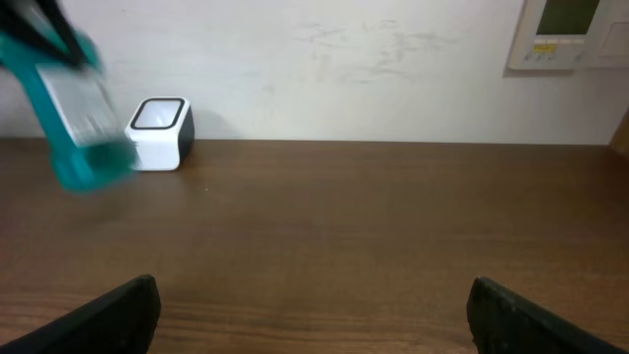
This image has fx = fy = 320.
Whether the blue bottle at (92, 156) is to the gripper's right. No
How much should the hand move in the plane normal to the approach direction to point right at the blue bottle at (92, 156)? Move the gripper 18.8 cm left and 2.6 cm down.
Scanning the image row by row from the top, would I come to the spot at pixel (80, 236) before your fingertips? Yes.
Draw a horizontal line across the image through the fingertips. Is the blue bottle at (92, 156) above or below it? The blue bottle at (92, 156) appears above the fingertips in the image.
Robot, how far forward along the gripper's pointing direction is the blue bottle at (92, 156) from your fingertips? 17.9 cm from the fingertips.
